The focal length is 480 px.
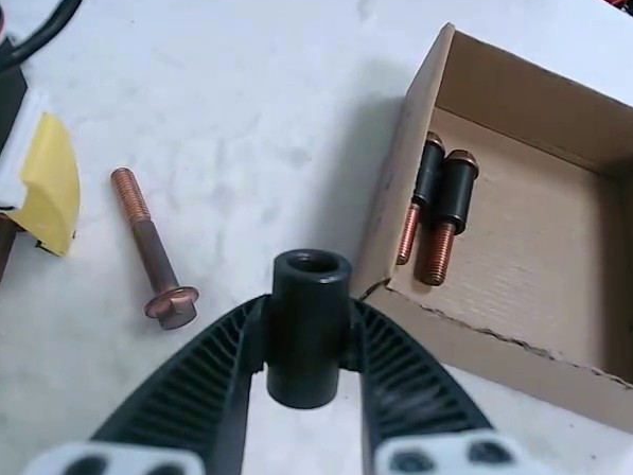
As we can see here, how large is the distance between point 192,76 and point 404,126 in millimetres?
119

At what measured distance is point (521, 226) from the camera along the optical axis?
0.861 feet

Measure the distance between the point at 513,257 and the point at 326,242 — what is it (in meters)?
0.10

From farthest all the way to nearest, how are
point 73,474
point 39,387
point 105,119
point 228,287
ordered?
point 105,119, point 228,287, point 39,387, point 73,474

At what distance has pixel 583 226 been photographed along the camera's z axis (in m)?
0.27

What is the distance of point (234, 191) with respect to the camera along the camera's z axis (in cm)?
23.5

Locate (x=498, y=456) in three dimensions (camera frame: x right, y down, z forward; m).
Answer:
(0.029, 0.035, 0.075)

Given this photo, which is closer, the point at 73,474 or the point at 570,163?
the point at 73,474

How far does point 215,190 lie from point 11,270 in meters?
0.09

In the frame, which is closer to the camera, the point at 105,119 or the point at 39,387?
the point at 39,387

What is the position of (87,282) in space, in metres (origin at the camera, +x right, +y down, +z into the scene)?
(-0.093, 0.018, 0.198)

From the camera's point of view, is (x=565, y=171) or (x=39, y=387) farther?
(x=565, y=171)

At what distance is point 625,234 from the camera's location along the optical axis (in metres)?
0.28

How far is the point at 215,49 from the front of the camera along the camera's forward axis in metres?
0.28

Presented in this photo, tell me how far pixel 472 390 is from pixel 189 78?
214 mm

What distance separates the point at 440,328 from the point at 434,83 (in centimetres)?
11.2

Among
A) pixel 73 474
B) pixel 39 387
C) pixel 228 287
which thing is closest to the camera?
pixel 73 474

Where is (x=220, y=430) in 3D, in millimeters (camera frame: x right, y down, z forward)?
(-17, 34, 85)

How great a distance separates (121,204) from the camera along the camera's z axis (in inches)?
8.60

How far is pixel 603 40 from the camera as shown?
38.5 centimetres

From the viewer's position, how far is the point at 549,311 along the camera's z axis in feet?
0.79

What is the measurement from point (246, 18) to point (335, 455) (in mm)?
253

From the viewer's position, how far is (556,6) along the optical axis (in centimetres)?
39.3
